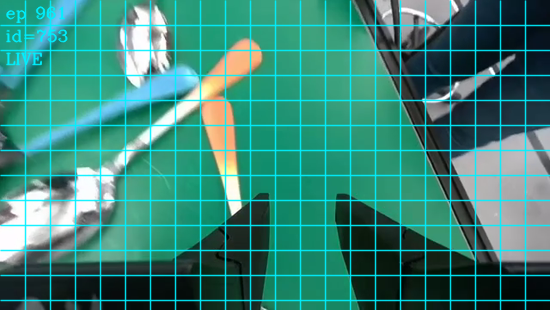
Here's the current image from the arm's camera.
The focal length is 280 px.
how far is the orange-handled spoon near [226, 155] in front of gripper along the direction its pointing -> 0.077 m
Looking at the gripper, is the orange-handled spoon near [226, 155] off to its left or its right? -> left
